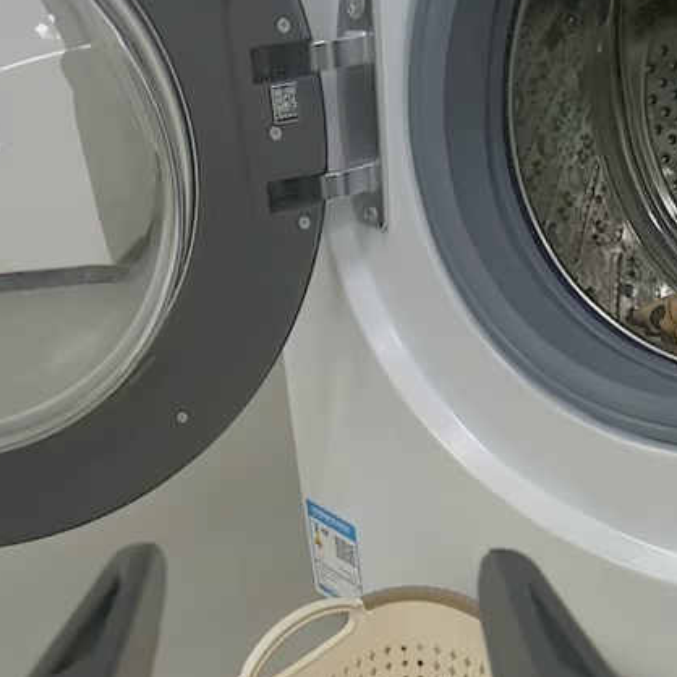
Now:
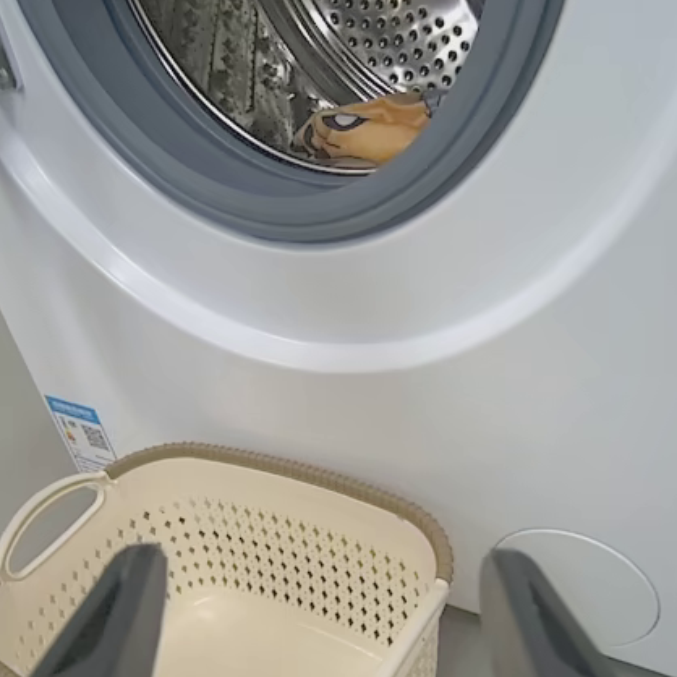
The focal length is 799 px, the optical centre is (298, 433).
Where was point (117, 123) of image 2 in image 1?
[475, 276]
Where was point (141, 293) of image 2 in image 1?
[447, 437]
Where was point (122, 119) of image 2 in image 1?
[481, 273]
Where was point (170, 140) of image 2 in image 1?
[524, 301]
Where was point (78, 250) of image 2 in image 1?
[394, 381]
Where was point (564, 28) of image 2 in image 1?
out of view
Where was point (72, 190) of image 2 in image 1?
[403, 324]
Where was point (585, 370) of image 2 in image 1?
out of view
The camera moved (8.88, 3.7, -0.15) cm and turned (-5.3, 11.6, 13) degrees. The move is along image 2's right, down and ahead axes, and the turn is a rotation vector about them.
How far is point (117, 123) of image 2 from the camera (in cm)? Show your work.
In image 1: (475, 276)
Lens distortion: small
Without the rotation = (475, 276) rotated by (5.3, -11.6, -13) degrees = (266, 184)
Parallax in x = 266 - 117 = 149 px
Pixels from centre = 266 - 298 = -32 px
Depth = (focal length * move right - pixels from centre * move ahead) / parallax = (799 * 8.88 - (-32) * (-0.15)) / 149 = (7095.12 - 4.8) / 149 = 7090.32 / 149 = 47.6 cm
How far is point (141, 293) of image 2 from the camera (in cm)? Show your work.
In image 1: (447, 437)
Lens distortion: small
Without the rotation = (447, 437) rotated by (5.3, -11.6, -13) degrees = (274, 349)
Parallax in x = 274 - 141 = 133 px
Pixels from centre = 274 - 298 = -24 px
Depth = (focal length * move right - pixels from centre * move ahead) / parallax = (799 * 8.88 - (-24) * (-0.15)) / 133 = (7095.12 - 3.6) / 133 = 7091.52 / 133 = 53.3 cm
